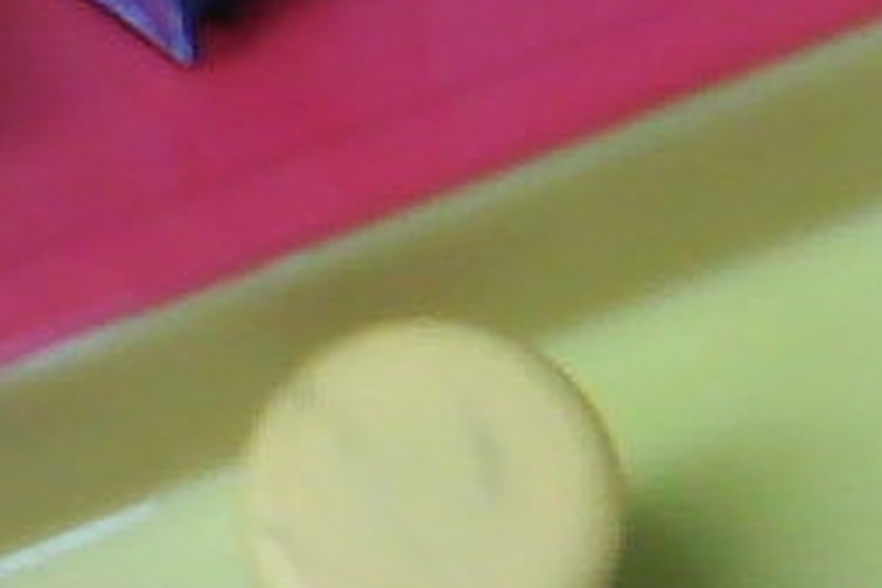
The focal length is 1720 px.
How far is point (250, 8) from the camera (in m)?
0.27
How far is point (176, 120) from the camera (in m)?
0.27
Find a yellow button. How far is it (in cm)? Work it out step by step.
Pixel: (432, 516)
Endpoints: (246, 511), (621, 511)
Apparent size = 621 - 246 = 375 px
Real size ≈ 3.6 cm
Distance from the camera = focal length * real size / apparent size = 1720 * 3.6 / 375 = 16.5 cm
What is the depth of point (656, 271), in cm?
24.8
